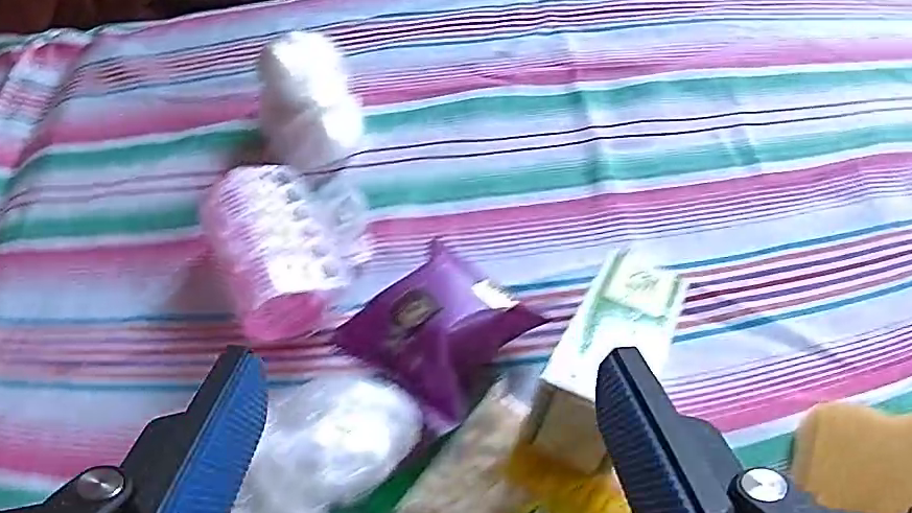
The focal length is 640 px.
Vertical direction in the photo, the small carton located at (605,322) to the yellow snack pack: down.
In this photo, the way the pink roller must go, left or right, to reach the purple packet is right.
If the robot picked up the pink roller, it would carry it to the yellow snack pack by moving it to the right in the frame.
With the camera unmoved, the horizontal direction the white bottle must move in to be centred is right.
Going from the purple packet located at (433,323) to the small carton located at (605,322) in camera left/right, up/down and forward/back terms: 5 cm right, 0 cm up and 2 cm back.
